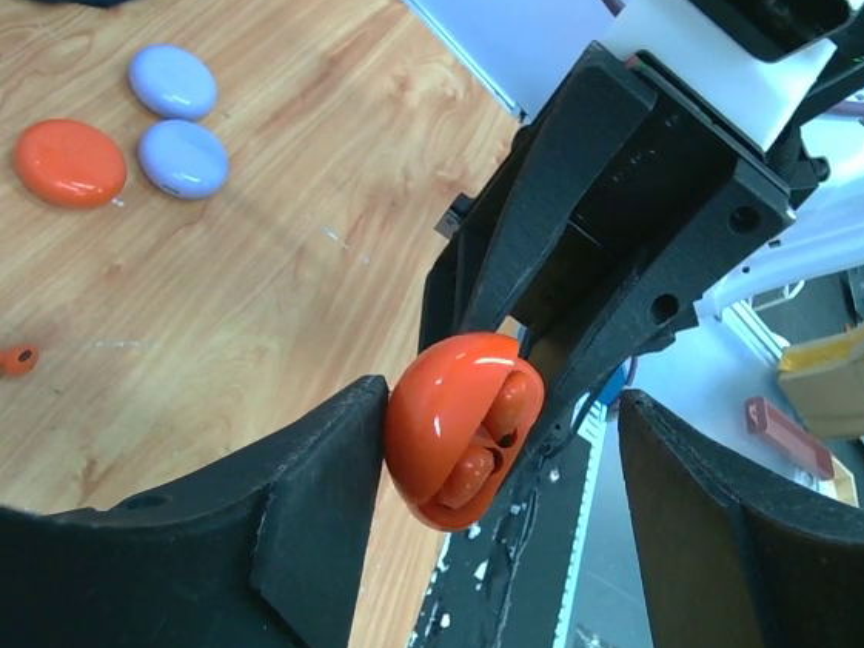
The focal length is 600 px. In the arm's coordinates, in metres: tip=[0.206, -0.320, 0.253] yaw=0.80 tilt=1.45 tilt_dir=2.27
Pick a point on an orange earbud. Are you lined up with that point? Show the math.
Orange earbud: at (467, 402)
Where the gripper would land if lowered straight down: (499, 391)
Offset right in the picture ≈ -0.013 m
Offset up in the picture ≈ -0.008 m
Picture right, in the arm's axes = (cos(yaw), sin(yaw)) = (cos(0.80), sin(0.80)) = (0.697, 0.717)
Picture up, in the arm's axes = (-sin(yaw), cos(yaw)) = (-0.717, 0.697)
Move = offset right × picture right + offset up × picture up = -0.013 × (0.697, 0.717) + (-0.008) × (-0.717, 0.697) = (-0.003, -0.015) m
Goal = tip + move = (0.206, -0.320) + (-0.003, -0.015) = (0.203, -0.335) m
Distance to move = √((-0.003)² + (-0.015)²) = 0.015 m
Lined up (within 0.02 m)? 0.015 < 0.02, so yes
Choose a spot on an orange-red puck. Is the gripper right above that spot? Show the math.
Orange-red puck: at (66, 160)
Where the gripper would land if lowered straight down: (499, 391)
Offset right in the picture ≈ -0.121 m
Offset up in the picture ≈ 0.163 m
Picture right, in the arm's axes = (cos(yaw), sin(yaw)) = (cos(0.80), sin(0.80)) = (0.697, 0.717)
Picture up, in the arm's axes = (-sin(yaw), cos(yaw)) = (-0.717, 0.697)
Move = offset right × picture right + offset up × picture up = -0.121 × (0.697, 0.717) + 0.163 × (-0.717, 0.697) = (-0.201, 0.027) m
Goal = tip + move = (0.206, -0.320) + (-0.201, 0.027) = (0.005, -0.293) m
Distance to move = √((-0.201)² + 0.027²) = 0.203 m
Lined up (within 0.02 m)? 0.203 ≥ 0.02, so no
